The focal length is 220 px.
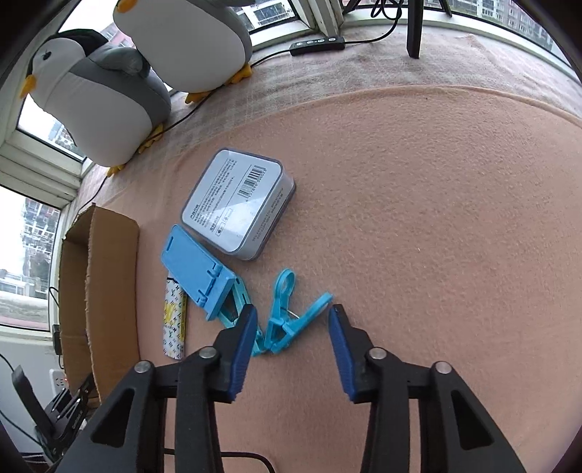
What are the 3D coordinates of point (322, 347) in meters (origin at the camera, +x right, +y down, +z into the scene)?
(0.019, 0.059, 0.130)

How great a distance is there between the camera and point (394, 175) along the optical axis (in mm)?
136

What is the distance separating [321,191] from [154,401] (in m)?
0.151

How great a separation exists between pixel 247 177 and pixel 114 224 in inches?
6.31

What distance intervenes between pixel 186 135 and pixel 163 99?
89 millimetres

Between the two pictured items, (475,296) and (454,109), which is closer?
(475,296)

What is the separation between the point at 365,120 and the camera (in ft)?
0.494

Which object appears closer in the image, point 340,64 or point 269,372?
point 269,372

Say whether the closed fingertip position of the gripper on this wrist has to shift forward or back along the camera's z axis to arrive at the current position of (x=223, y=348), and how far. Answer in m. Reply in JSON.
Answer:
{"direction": "back", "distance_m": 0.049}

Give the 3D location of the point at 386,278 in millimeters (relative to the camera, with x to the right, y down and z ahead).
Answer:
(56, 16, 126)

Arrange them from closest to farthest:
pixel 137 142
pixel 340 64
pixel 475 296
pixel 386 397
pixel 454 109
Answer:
pixel 386 397
pixel 475 296
pixel 454 109
pixel 340 64
pixel 137 142

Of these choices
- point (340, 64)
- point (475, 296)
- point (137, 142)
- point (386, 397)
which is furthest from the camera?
point (137, 142)

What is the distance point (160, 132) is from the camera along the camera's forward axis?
9.46 inches

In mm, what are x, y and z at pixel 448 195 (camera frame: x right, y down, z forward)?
(104, -38, 120)

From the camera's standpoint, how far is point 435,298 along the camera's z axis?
113 millimetres

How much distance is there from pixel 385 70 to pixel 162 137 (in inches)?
11.71

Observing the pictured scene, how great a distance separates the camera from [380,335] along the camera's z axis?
12.0cm

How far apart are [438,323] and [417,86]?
199mm

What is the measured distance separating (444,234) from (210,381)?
146mm

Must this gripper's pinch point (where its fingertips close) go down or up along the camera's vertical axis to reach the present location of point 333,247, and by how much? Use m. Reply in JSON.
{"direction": "up", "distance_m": 0.039}

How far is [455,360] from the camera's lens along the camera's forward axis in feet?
0.327

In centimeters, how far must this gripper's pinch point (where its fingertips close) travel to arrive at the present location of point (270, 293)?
2.7

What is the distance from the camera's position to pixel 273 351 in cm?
13.2

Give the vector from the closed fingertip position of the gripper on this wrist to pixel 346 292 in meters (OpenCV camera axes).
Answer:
(0.031, -0.012, 0.003)

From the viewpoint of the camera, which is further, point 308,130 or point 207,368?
point 308,130

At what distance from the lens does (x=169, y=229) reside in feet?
0.641

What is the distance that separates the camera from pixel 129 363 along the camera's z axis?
16.3 cm
